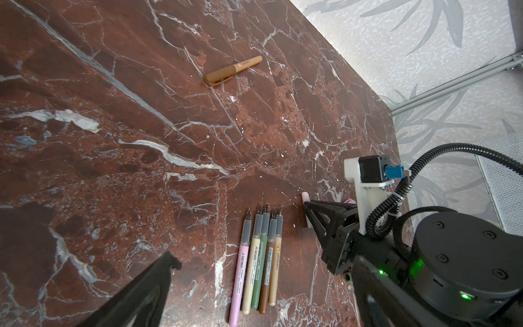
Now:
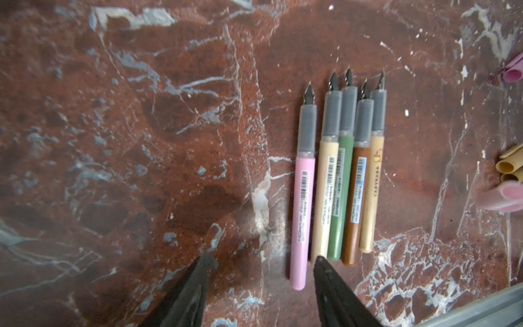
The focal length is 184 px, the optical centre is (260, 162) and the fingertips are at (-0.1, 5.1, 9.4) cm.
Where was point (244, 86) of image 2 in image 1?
[220, 208]
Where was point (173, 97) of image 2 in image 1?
[188, 211]
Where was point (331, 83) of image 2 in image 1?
[259, 210]
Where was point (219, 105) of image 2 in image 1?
[208, 215]
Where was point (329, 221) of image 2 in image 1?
[253, 282]
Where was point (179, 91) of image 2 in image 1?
[191, 208]
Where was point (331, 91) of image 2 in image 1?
[258, 214]
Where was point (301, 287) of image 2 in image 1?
[235, 324]
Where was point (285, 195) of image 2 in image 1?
[232, 266]
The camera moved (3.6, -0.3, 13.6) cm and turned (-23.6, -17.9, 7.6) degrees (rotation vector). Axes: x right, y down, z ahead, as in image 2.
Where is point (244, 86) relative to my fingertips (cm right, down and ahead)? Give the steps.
Same point in image 1: (220, 208)
Lens distortion: small, but non-square pixels can throw off triangulation
Depth ≈ 10.9 cm
Right of the camera ≈ -0.9 cm
Down from the camera ≈ -4.2 cm
Offset = (right, down, depth) - fingertips = (-0.9, -4.2, 10.9) - (-0.1, 5.1, 9.4) = (-0.8, -9.3, 1.5) cm
Between the fingers? no
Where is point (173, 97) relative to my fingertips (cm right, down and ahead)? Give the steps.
Same point in image 1: (188, 211)
Lens distortion: small
Corrected for the turn = (188, 211) rotated by (23.6, 17.9, -7.6) degrees = (252, 137)
Shift in x = 252 - 173 = 79 px
Pixels from centre = 252 - 260 = -8 px
Depth = (focal length · move right - pixels from centre · move ahead) / shift = (184 · 3.6 - (-8) · 13.6) / 79 = (662.4 - (-108.8)) / 79 = 771.2 / 79 = 9.8 cm
Right of the camera ≈ -4.6 cm
Down from the camera ≈ -3.2 cm
Offset = (right, down, depth) - fingertips = (-4.6, -3.2, 9.8) - (-0.1, 5.1, 9.4) = (-4.5, -8.3, 0.4) cm
Between the fingers? no
